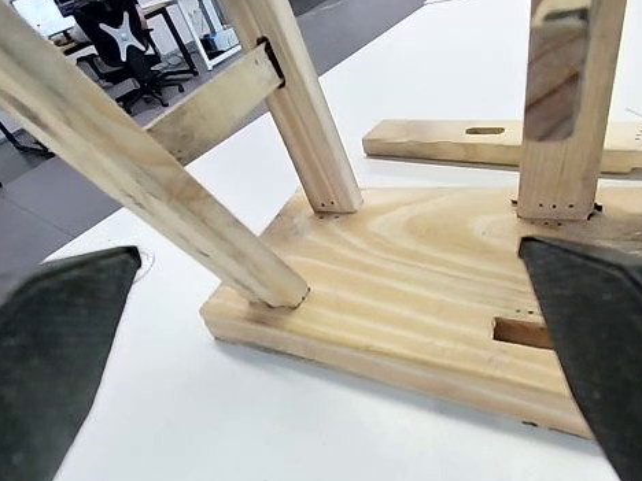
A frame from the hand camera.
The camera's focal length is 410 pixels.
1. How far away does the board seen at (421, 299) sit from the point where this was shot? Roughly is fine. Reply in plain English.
Approximately 8 inches.
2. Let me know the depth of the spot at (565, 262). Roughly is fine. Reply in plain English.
Roughly 3 inches.
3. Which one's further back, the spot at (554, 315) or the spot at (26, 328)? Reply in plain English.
Looks like the spot at (554, 315).
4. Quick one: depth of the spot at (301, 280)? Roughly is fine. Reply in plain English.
The spot at (301, 280) sits about 9 inches away.
